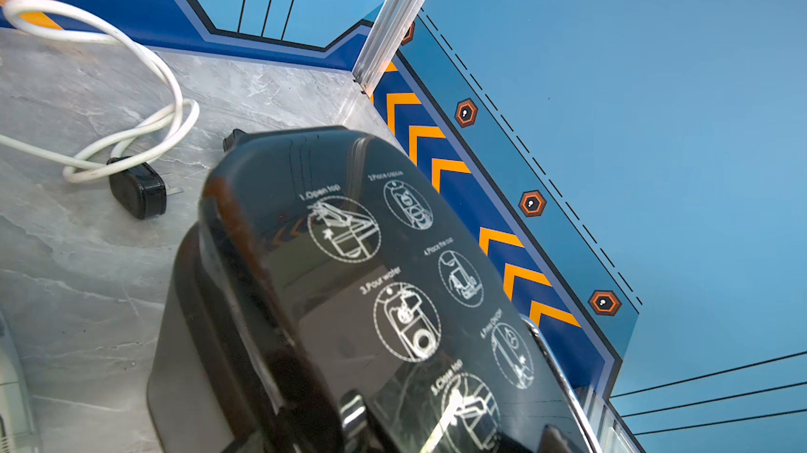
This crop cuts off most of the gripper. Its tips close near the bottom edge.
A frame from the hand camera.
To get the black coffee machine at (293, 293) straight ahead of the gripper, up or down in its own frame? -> up
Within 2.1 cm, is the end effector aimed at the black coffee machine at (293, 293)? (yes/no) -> no
